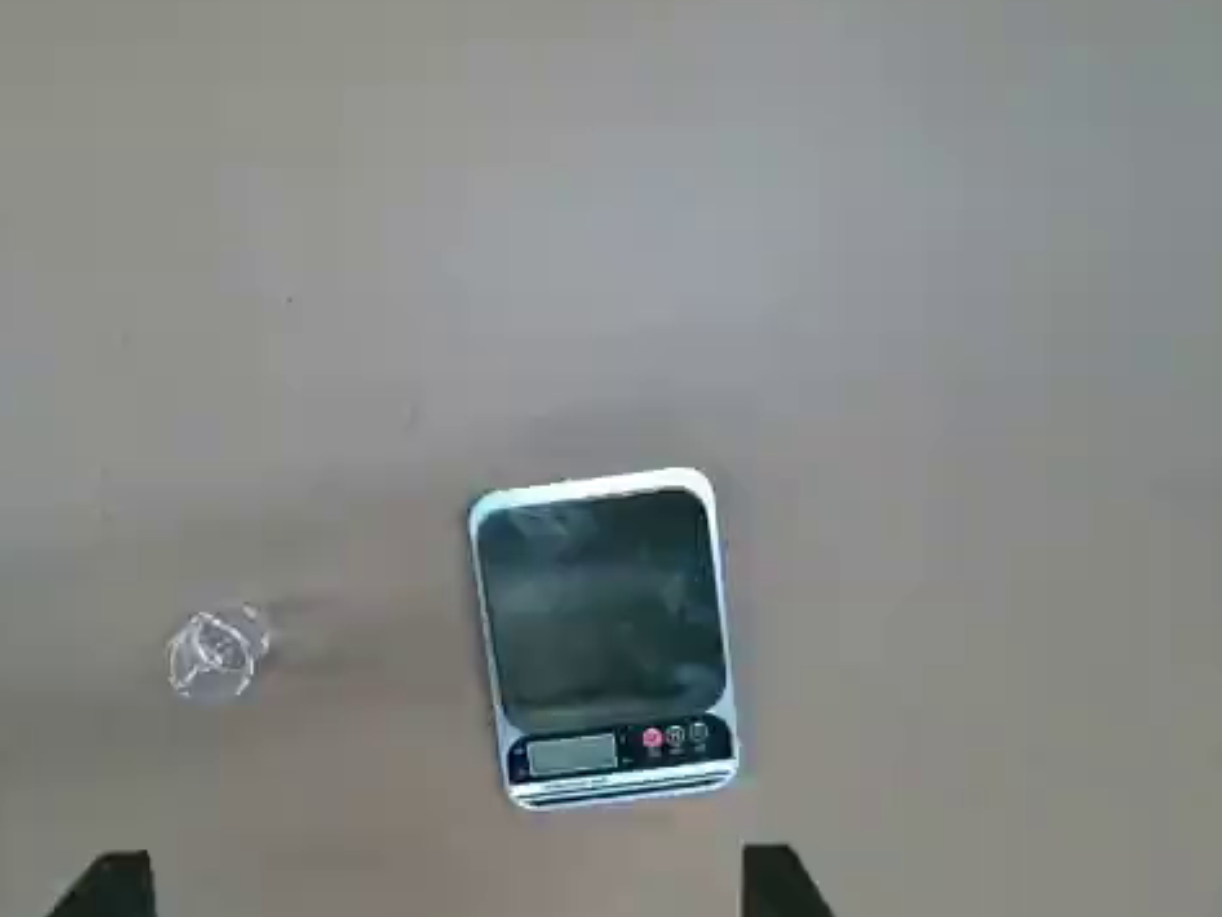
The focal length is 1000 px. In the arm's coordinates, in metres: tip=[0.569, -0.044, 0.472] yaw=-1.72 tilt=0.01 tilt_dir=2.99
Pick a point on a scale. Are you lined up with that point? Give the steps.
Scale: at (605, 613)
Going straight down, the gripper lands at: (500, 503)
Offset right in the picture ≈ 0.063 m
Offset up in the picture ≈ -0.066 m
Picture right, in the arm's axes = (cos(yaw), sin(yaw)) = (cos(-1.72), sin(-1.72)) = (-0.149, -0.989)
Picture up, in the arm's axes = (-sin(yaw), cos(yaw)) = (0.989, -0.149)
Move = offset right × picture right + offset up × picture up = 0.063 × (-0.149, -0.989) + (-0.066) × (0.989, -0.149) = (-0.075, -0.052) m
Goal = tip + move = (0.569, -0.044) + (-0.075, -0.052) = (0.494, -0.096) m
Distance to move = √((-0.075)² + (-0.052)²) = 0.091 m
Lined up (within 0.02 m)? 0.091 ≥ 0.02, so no
